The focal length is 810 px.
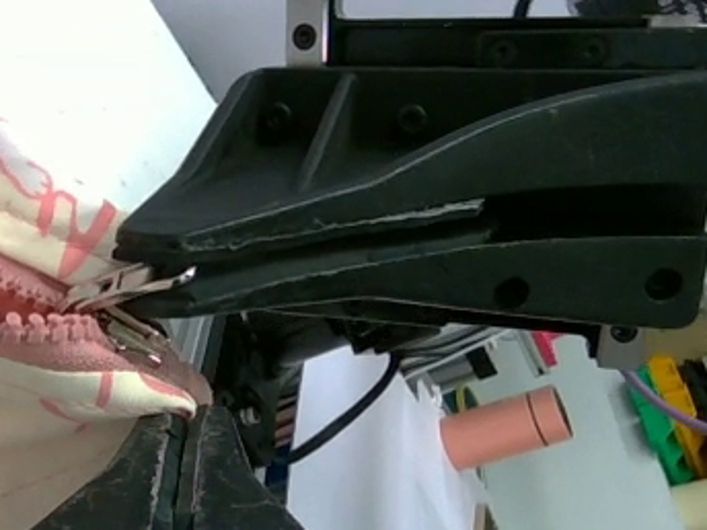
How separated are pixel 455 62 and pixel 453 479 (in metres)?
0.783

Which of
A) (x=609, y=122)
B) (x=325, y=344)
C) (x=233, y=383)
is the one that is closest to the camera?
(x=609, y=122)

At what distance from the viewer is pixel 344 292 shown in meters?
0.159

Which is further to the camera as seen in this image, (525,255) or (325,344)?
(325,344)

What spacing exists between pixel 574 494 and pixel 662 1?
2528mm

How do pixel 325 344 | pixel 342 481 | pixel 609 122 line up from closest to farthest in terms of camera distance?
1. pixel 609 122
2. pixel 325 344
3. pixel 342 481

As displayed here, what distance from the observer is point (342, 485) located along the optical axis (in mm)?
611

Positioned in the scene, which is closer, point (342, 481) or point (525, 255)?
point (525, 255)

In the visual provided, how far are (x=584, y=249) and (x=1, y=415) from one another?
12.1 cm

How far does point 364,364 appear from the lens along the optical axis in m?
0.783

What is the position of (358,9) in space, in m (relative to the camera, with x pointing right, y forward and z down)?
(0.002, 0.721, -0.218)

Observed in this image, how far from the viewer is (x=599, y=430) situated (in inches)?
107.39

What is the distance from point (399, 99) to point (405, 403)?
2.317ft

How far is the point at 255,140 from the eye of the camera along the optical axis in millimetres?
183

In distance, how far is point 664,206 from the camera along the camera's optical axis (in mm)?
182

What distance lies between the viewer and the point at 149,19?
2.023ft

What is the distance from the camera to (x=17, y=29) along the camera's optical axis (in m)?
0.426

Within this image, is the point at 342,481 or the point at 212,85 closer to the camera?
the point at 342,481

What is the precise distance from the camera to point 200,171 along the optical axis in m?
0.161

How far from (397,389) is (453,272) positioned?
695 mm

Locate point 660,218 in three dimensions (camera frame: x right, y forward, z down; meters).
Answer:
(0.064, 0.183, -0.009)

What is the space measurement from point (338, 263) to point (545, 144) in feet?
0.155

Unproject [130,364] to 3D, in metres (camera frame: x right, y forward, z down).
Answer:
(-0.038, 0.133, 0.017)
